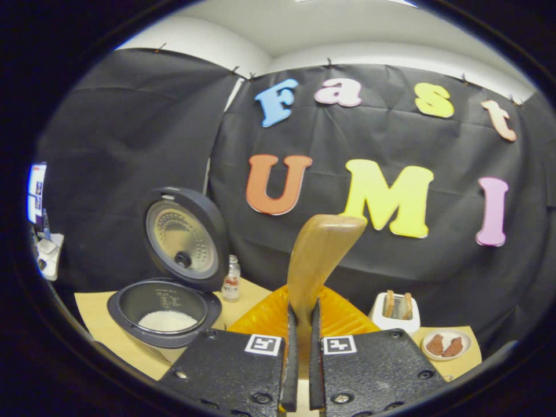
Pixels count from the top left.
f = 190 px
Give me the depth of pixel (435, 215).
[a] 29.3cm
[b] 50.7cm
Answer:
b
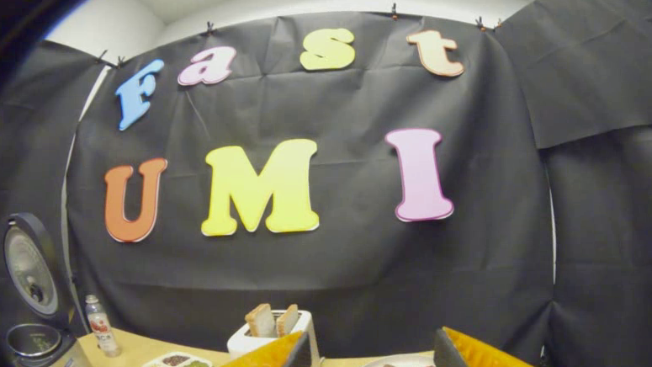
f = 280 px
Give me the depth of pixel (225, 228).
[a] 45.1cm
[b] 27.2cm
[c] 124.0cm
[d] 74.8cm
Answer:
d
